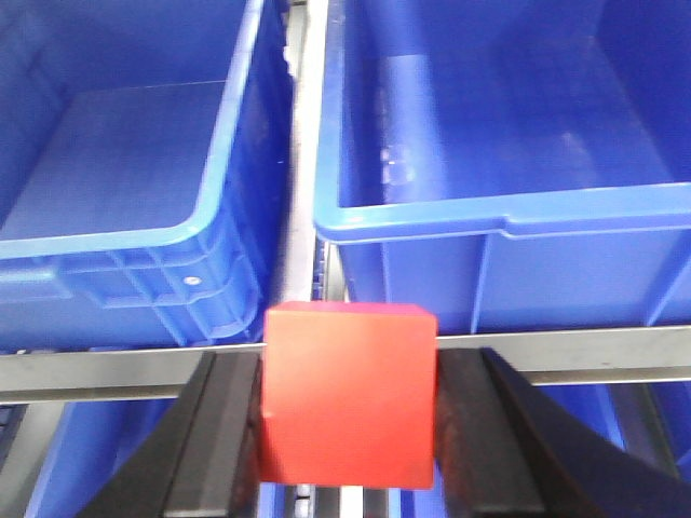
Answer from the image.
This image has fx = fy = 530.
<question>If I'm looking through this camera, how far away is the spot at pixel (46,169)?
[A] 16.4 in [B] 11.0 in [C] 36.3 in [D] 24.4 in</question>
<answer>[D] 24.4 in</answer>
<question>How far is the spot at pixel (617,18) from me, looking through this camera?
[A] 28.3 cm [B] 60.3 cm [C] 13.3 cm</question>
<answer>[B] 60.3 cm</answer>
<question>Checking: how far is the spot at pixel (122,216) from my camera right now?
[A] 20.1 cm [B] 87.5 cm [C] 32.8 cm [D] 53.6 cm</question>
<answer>[D] 53.6 cm</answer>
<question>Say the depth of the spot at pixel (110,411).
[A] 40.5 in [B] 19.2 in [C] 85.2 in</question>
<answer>[A] 40.5 in</answer>
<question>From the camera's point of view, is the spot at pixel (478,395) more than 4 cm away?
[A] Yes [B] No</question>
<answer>[A] Yes</answer>
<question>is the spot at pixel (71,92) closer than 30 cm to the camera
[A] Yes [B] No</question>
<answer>[B] No</answer>
